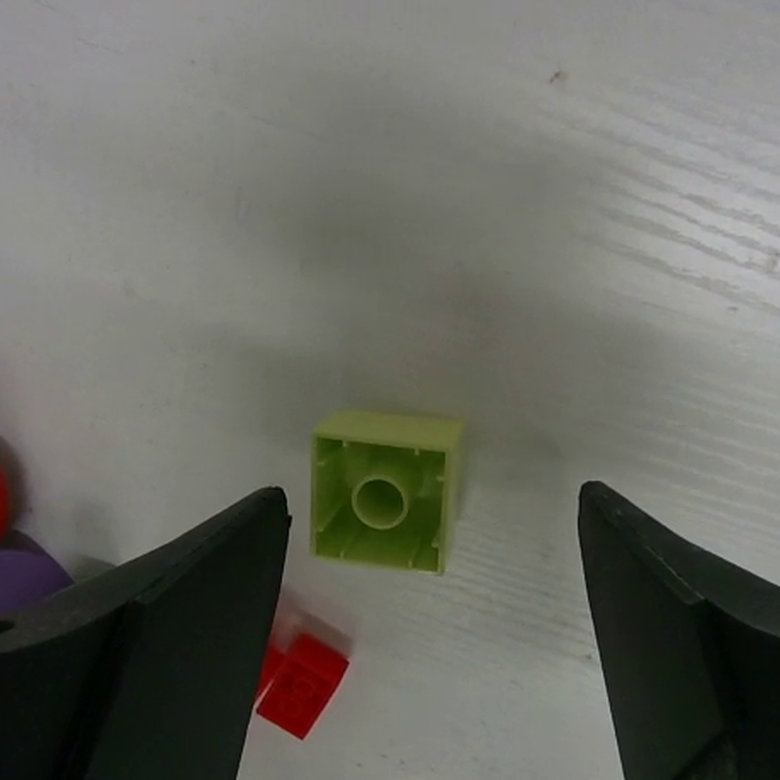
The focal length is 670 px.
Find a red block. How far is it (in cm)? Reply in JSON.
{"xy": [310, 672], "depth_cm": 18.0}
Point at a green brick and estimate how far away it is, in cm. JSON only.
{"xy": [386, 468], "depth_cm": 15.1}
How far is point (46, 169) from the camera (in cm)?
16.3
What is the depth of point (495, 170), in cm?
14.8
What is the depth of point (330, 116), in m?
0.150
